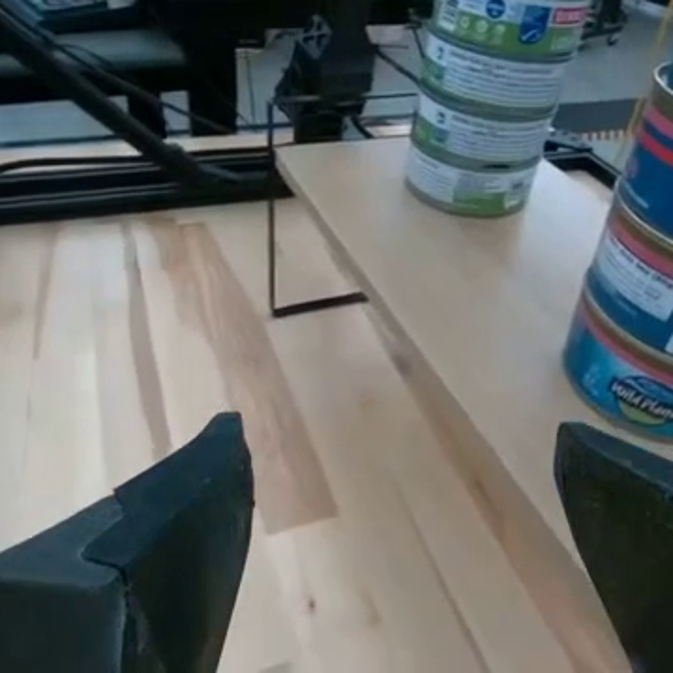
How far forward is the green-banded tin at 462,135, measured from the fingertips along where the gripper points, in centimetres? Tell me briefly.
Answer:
Roughly 27.3 cm ahead of the tips.
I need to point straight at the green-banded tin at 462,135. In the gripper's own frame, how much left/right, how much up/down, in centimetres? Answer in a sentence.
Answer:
The alignment correction needed for the green-banded tin at 462,135 in the gripper's own frame is 5.0 cm to the right and 4.3 cm up.
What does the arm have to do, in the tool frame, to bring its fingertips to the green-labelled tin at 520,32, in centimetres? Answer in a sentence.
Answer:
Shift 7.3 cm to the right, 9.4 cm up and 25.0 cm forward.
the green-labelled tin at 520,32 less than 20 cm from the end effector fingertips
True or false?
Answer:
false
